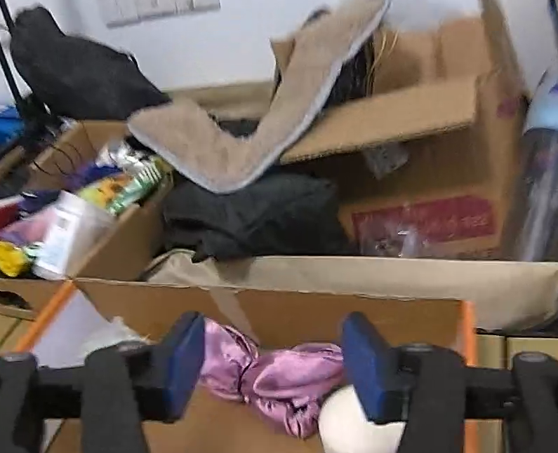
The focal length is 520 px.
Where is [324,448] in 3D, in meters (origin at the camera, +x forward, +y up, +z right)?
(0.312, -0.142, 0.029)

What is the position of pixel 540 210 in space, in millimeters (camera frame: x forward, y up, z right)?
(444, 13, 243)

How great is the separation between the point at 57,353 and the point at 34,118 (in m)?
0.542

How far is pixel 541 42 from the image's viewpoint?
2.393 ft

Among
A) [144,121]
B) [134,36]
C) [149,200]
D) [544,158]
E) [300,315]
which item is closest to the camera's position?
[300,315]

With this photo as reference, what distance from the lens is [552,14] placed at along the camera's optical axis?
0.649 m

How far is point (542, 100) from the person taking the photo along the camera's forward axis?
466 millimetres

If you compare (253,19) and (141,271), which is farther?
(253,19)

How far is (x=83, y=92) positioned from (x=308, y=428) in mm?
634

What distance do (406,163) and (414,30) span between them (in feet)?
1.009

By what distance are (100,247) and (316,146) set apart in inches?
8.59

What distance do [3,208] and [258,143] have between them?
301mm

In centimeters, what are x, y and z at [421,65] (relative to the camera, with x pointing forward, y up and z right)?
(70.2, 22.8, 20.4)

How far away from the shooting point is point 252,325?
0.394m

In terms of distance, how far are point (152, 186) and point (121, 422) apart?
52.0 cm

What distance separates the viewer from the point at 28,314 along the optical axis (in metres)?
0.485

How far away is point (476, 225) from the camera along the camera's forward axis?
49.4 cm

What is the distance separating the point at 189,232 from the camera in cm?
49.3

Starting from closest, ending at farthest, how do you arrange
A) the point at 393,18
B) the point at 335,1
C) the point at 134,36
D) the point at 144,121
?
1. the point at 144,121
2. the point at 393,18
3. the point at 335,1
4. the point at 134,36

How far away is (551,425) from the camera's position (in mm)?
64

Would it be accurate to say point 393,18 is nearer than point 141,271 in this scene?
No

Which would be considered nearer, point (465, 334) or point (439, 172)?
point (465, 334)

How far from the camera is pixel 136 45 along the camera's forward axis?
3.100 feet
